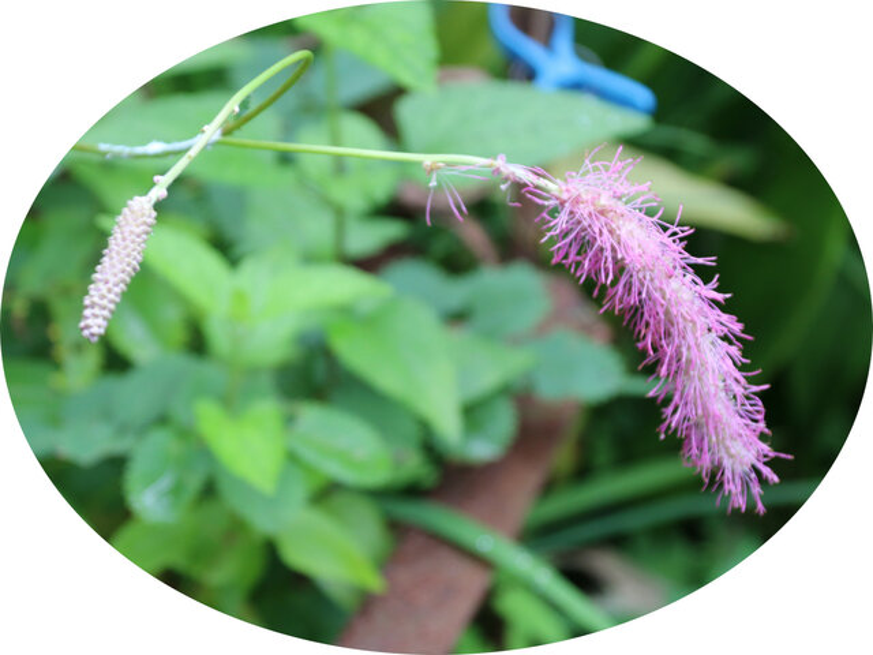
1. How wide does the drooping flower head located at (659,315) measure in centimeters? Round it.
2 centimeters
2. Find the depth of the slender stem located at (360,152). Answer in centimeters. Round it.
28 centimeters
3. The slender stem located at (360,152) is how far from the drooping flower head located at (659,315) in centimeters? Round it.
7 centimeters
